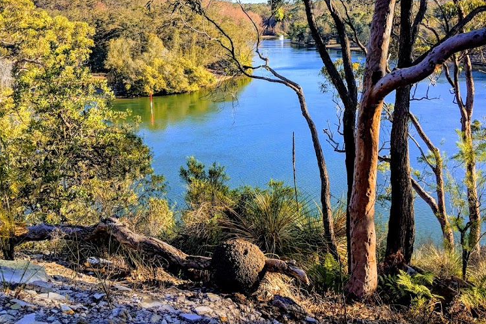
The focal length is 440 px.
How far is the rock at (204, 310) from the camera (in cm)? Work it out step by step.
Opposite edges: (193, 310), (213, 311)
Physical size ≈ 10.5 cm
Size in the image = √((213 − 193)² + (311 − 310)²) = 20 px
Distance = focal length × physical size ÷ size in the image = 440 × 10.5 ÷ 20 = 231.0 cm
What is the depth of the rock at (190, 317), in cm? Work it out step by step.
Opposite edges: (180, 316), (201, 318)
Physical size ≈ 11.0 cm
Size in the image = √((201 − 180)² + (318 − 316)²) = 21 px
Distance = focal length × physical size ÷ size in the image = 440 × 11.0 ÷ 21 = 230.5 cm
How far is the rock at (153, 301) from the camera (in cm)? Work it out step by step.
Opposite edges: (140, 302), (165, 302)
Physical size ≈ 13.3 cm
Size in the image = 165 − 140 = 25 px
Distance = focal length × physical size ÷ size in the image = 440 × 13.3 ÷ 25 = 234.1 cm
